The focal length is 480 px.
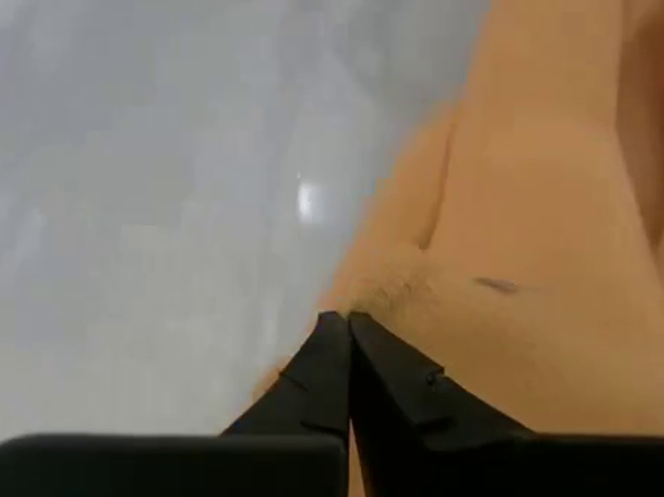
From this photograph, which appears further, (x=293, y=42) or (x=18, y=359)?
(x=293, y=42)

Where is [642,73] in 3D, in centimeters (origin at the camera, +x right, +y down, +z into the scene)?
(15.5, -8.8, 25.0)

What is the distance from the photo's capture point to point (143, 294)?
238 millimetres

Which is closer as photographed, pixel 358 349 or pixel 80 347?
pixel 358 349

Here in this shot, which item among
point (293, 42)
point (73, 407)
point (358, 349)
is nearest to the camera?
point (358, 349)

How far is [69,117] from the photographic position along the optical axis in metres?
0.293

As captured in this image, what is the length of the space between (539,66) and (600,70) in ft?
0.091

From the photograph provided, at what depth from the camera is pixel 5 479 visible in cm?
3.4

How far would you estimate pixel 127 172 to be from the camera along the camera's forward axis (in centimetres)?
27.3

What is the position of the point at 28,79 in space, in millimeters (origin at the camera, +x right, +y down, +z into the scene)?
(-202, -113, 308)

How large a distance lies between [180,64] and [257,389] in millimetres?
220

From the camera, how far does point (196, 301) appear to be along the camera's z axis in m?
0.237

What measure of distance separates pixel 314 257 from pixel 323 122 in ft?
0.299

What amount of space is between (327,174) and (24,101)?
0.670ft

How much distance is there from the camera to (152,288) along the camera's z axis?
9.44 inches

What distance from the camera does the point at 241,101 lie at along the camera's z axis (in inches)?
11.78

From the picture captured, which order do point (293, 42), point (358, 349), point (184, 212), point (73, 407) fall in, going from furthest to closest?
point (293, 42)
point (184, 212)
point (73, 407)
point (358, 349)

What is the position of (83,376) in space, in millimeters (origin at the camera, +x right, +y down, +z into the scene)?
(-118, 60, 218)

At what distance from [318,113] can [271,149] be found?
0.127ft

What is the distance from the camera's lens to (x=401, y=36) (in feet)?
1.071

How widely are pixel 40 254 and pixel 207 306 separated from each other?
9.8 centimetres

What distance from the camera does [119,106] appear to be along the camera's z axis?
298 millimetres

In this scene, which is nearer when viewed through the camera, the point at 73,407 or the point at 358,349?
the point at 358,349
